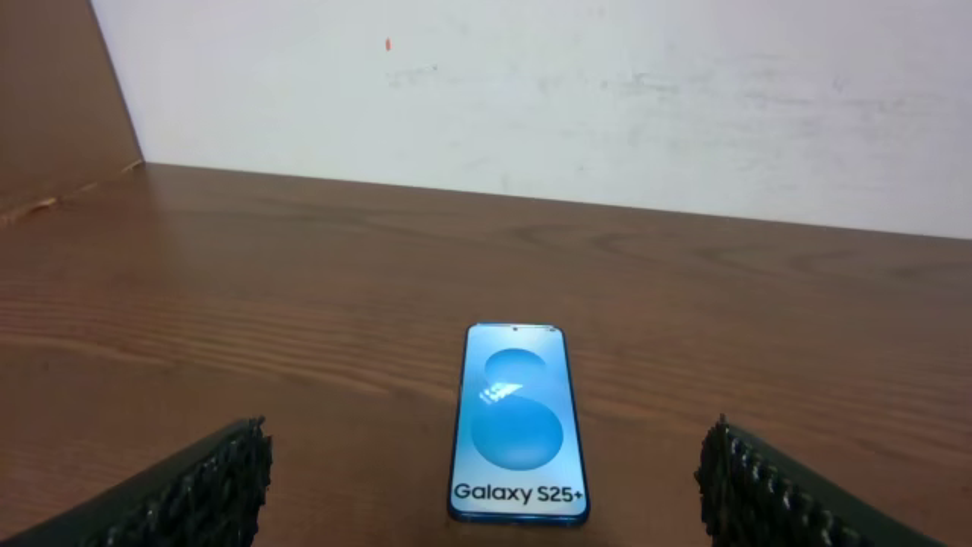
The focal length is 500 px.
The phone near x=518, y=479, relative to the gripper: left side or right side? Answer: Right.
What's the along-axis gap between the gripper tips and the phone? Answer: 122 millimetres.
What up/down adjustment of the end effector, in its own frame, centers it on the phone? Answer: Down by 148 millimetres.
